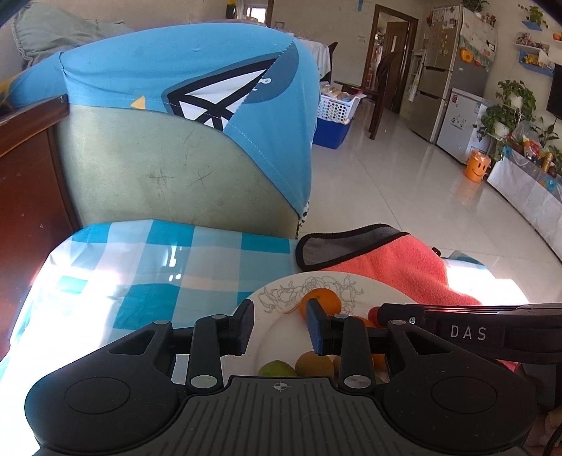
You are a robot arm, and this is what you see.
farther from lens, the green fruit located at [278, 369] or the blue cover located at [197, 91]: the blue cover
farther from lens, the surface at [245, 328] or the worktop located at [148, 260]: the worktop located at [148, 260]
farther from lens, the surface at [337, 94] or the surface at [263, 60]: the surface at [337, 94]
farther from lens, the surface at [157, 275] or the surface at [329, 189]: the surface at [329, 189]
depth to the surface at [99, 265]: 24.2 centimetres
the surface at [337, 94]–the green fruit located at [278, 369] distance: 164.3 centimetres
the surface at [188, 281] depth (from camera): 24.3 centimetres
